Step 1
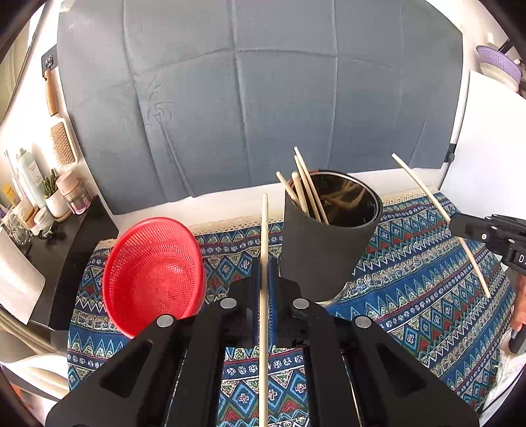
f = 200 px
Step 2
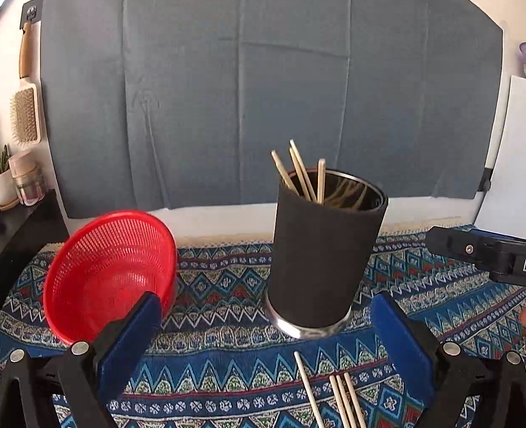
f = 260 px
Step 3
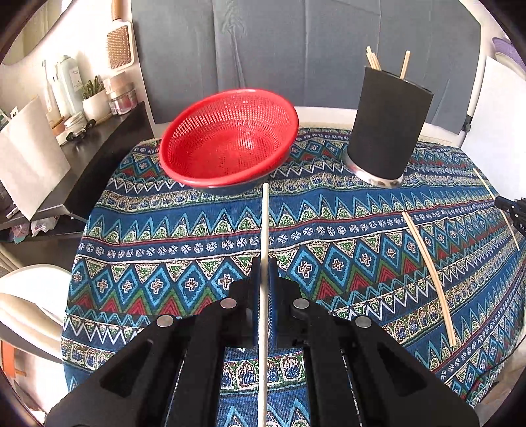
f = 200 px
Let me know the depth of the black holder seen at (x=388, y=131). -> 21.4 centimetres.
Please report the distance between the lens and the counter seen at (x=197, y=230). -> 21.8 centimetres.
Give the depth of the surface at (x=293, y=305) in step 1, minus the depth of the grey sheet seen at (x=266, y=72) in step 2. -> -32.0 centimetres.
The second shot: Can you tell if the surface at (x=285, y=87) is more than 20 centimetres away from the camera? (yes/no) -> Yes.
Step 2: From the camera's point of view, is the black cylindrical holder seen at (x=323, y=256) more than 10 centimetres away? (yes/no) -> Yes.
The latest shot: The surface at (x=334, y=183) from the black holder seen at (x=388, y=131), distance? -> 10.9 centimetres.
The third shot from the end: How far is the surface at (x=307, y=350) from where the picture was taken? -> 5.8 centimetres.
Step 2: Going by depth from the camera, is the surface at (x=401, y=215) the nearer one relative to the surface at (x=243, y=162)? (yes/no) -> No.
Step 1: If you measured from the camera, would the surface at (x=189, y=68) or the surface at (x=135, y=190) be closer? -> The surface at (x=189, y=68).
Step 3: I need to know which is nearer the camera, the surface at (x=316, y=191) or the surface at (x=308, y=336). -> The surface at (x=308, y=336).
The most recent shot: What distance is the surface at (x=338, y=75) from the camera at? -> 39.4 centimetres.
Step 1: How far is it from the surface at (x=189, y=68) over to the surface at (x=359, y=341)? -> 41.6 centimetres.
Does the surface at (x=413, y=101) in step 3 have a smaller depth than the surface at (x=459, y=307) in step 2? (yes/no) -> Yes.
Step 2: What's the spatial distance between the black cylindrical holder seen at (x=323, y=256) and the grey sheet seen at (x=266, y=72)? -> 33.4 centimetres.
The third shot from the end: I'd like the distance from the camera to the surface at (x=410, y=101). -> 38.5 centimetres.
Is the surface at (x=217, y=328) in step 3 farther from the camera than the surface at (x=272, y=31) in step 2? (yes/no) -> No.
